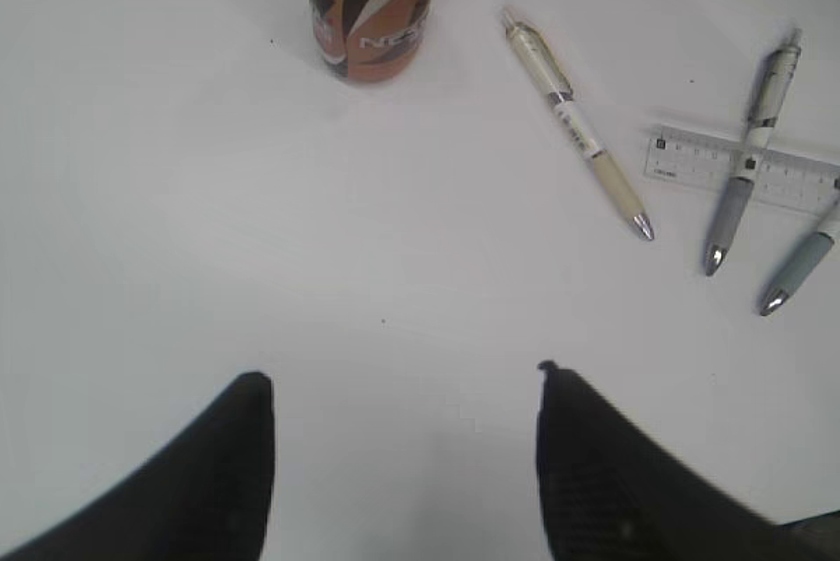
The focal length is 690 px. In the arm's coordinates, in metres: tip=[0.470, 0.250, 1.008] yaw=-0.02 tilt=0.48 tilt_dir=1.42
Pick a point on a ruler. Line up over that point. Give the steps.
Ruler: pixel (682, 157)
Spot straight below the gripper: (369, 351)
Gap right in the picture ≈ 0.171 m
Gap up in the picture ≈ 0.107 m
Picture right, in the arm's axes = (cos(yaw), sin(yaw)) = (cos(-0.02), sin(-0.02)) = (1.000, -0.020)
Picture up, in the arm's axes = (-sin(yaw), cos(yaw)) = (0.020, 1.000)
Move = gap right × picture right + gap up × picture up = 0.171 × (1.000, -0.020) + 0.107 × (0.020, 1.000) = (0.173, 0.104) m
Goal = tip + move = (0.470, 0.250) + (0.173, 0.104) = (0.643, 0.354) m
Length of the move = √(0.173² + 0.104²) = 0.202 m
Lined up to begin with (within 0.02 m)? 0.202 ≥ 0.02, so no
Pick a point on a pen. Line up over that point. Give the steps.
Pen: pixel (524, 37)
Spot straight below the gripper: (369, 351)
Gap right in the picture ≈ 0.082 m
Gap up in the picture ≈ 0.170 m
Picture right, in the arm's axes = (cos(yaw), sin(yaw)) = (cos(-0.02), sin(-0.02)) = (1.000, -0.020)
Picture up, in the arm's axes = (-sin(yaw), cos(yaw)) = (0.020, 1.000)
Move = gap right × picture right + gap up × picture up = 0.082 × (1.000, -0.020) + 0.170 × (0.020, 1.000) = (0.085, 0.168) m
Goal = tip + move = (0.470, 0.250) + (0.085, 0.168) = (0.555, 0.418) m
Length of the move = √(0.085² + 0.168²) = 0.188 m
Lined up to begin with (within 0.02 m)? 0.188 ≥ 0.02, so no
